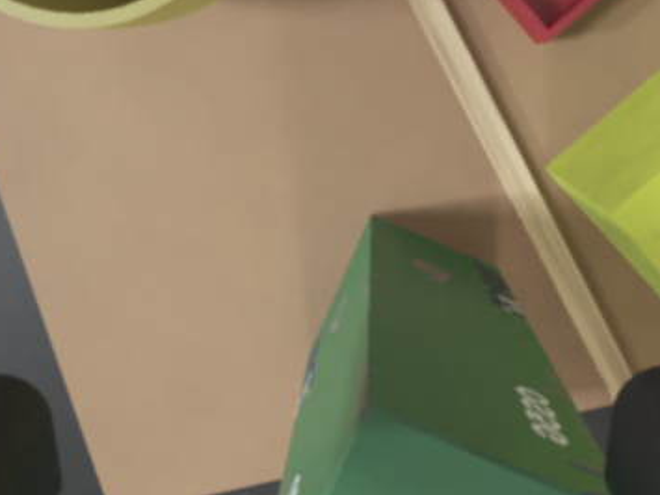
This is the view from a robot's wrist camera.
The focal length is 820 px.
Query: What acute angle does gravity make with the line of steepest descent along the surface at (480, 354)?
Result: Roughly 0°
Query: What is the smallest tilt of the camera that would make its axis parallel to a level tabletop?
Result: Roughly 76°
